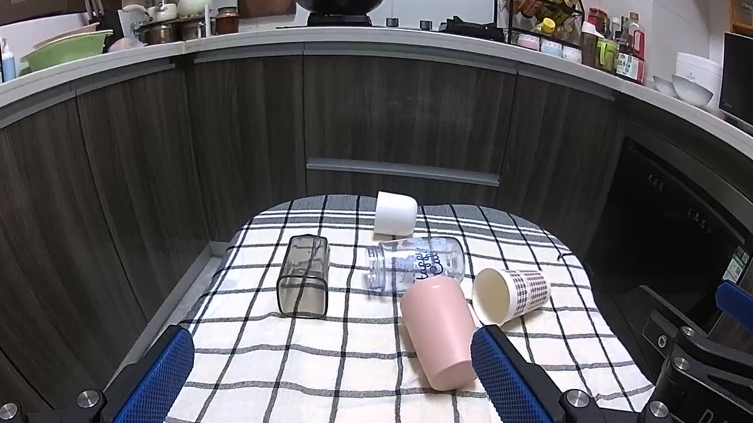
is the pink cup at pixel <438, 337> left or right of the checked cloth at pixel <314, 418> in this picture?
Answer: Right.
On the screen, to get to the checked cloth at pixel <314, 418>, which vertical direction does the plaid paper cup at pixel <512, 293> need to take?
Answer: Down.
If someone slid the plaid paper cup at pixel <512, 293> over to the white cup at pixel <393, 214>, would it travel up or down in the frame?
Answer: Up.
